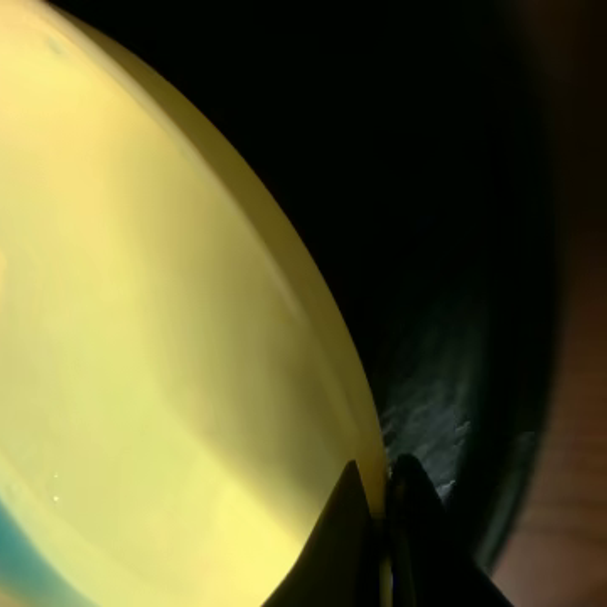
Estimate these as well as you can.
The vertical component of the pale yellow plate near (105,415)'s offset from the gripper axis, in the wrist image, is 0.5 cm up.
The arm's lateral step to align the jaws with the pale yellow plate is 5.3 cm left.
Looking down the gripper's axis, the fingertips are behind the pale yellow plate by 1.8 cm.
